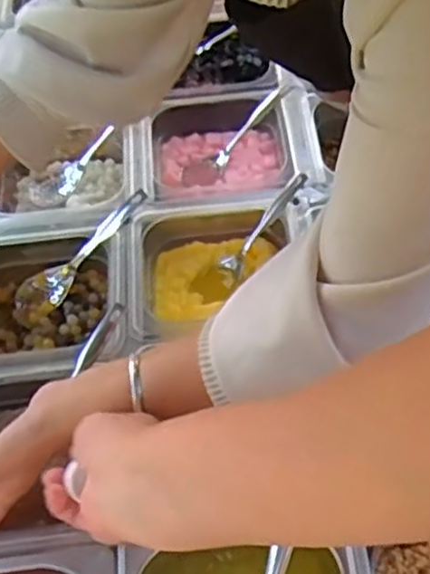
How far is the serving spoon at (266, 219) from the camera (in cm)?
75.2
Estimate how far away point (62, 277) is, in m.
0.718
